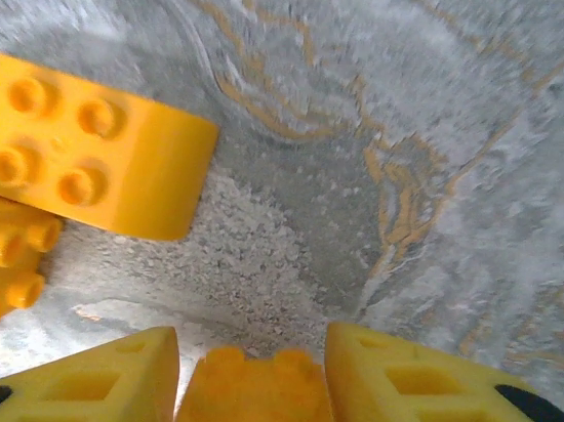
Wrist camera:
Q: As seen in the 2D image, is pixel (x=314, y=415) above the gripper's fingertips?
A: no
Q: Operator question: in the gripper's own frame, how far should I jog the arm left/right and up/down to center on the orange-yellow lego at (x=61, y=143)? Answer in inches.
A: left: 1.7 inches, up: 1.7 inches
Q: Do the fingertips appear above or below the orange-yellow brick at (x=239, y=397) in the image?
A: above
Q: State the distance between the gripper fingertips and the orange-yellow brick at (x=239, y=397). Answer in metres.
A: about 0.012 metres
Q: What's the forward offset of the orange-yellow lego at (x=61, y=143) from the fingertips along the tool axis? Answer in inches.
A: about 0.7 inches
